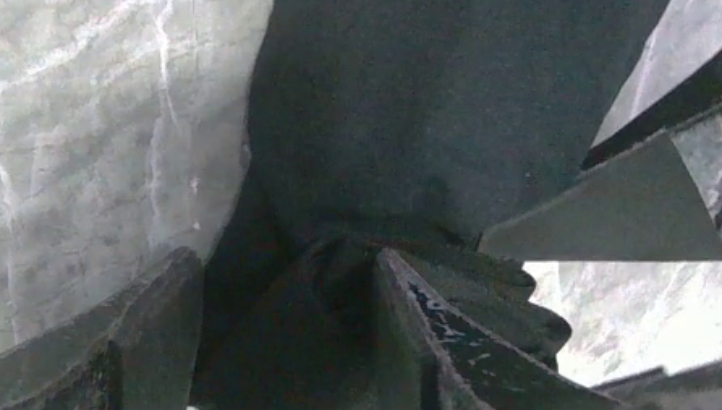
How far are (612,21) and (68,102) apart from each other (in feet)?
0.404

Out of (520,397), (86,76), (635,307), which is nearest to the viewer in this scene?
(520,397)

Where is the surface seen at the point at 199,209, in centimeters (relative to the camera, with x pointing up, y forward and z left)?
(-0.1, 14.9, 3.5)

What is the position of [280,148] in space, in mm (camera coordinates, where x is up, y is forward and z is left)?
(12, 149, 17)

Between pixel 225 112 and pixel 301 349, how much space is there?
0.055 metres

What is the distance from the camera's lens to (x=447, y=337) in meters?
0.095

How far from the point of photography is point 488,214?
6.68 inches

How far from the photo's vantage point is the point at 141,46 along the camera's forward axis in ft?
0.428

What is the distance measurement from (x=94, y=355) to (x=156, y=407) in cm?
1.9

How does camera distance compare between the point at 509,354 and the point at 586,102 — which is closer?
the point at 509,354

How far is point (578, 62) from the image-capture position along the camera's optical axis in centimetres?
16.6

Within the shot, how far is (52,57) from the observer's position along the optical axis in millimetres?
122

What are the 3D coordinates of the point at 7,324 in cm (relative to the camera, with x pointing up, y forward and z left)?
(-2.3, 13.2, 6.9)

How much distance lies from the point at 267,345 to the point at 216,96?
0.184 feet

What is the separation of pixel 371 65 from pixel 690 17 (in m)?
0.133

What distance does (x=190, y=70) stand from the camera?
0.138m

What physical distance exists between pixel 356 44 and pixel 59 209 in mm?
70

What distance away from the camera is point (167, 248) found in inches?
5.79

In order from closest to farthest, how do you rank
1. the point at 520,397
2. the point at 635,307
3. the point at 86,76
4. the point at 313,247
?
the point at 520,397 < the point at 86,76 < the point at 313,247 < the point at 635,307

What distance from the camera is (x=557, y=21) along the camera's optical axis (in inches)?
6.36

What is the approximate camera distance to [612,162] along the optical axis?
0.549 ft

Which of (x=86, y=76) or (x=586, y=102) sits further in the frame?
(x=586, y=102)

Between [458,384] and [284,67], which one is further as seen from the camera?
[284,67]
